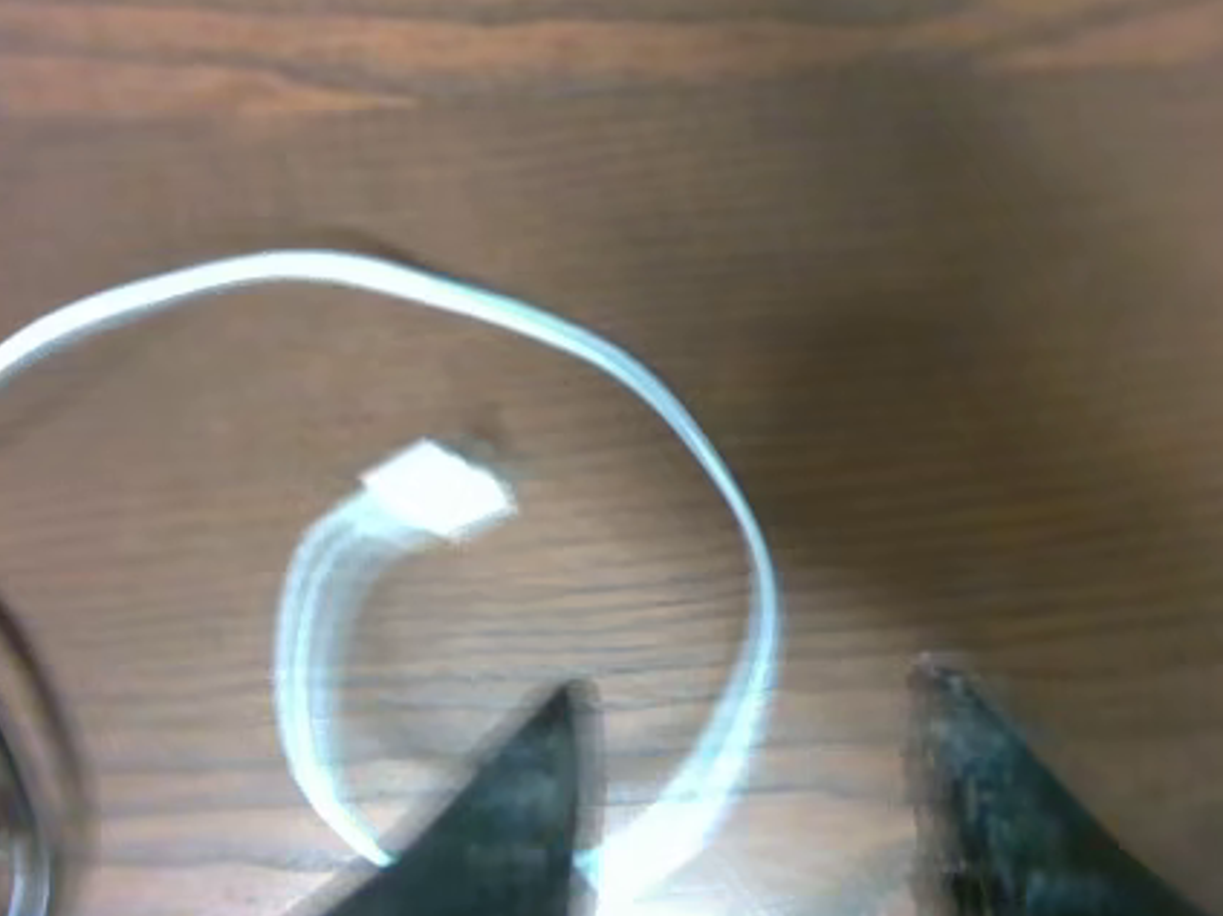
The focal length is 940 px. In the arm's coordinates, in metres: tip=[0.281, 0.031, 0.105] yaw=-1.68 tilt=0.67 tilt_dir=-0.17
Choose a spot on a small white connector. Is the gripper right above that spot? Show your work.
Small white connector: pixel (432, 486)
Going straight down, the gripper lands at: (717, 722)
Offset right in the image ≈ -0.065 m
Offset up in the image ≈ 0.051 m
Image right, in the arm's axes = (cos(yaw), sin(yaw)) = (cos(-1.68), sin(-1.68)) = (-0.109, -0.994)
Image up, in the arm's axes = (-sin(yaw), cos(yaw)) = (0.994, -0.109)
Move = offset right × image right + offset up × image up = -0.065 × (-0.109, -0.994) + 0.051 × (0.994, -0.109) = (0.058, 0.059) m
Goal = tip + move = (0.281, 0.031) + (0.058, 0.059) = (0.339, 0.090) m
Length of the move = √(0.058² + 0.059²) = 0.083 m
Lined up (within 0.02 m)? 0.083 ≥ 0.02, so no
